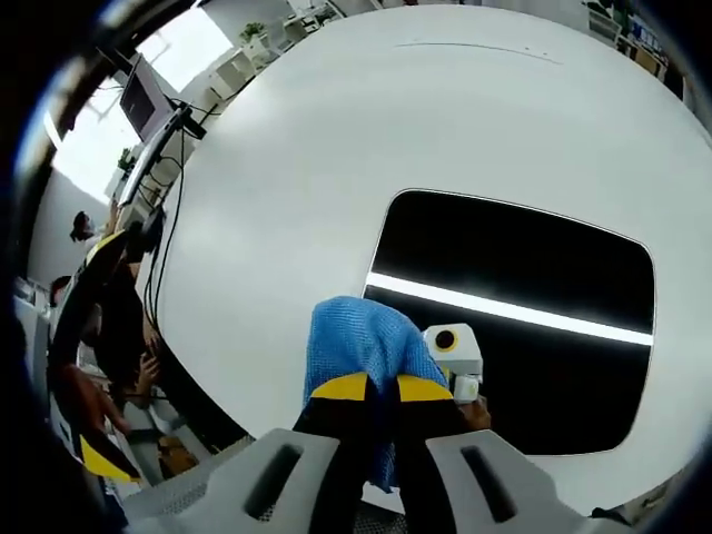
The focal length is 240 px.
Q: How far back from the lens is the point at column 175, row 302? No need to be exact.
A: about 23 cm
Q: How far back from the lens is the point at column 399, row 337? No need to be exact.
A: about 11 cm
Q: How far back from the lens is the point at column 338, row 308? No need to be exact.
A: about 12 cm
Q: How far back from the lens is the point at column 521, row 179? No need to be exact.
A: about 14 cm
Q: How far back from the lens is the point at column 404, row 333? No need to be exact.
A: about 11 cm
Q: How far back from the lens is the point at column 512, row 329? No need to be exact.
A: about 12 cm
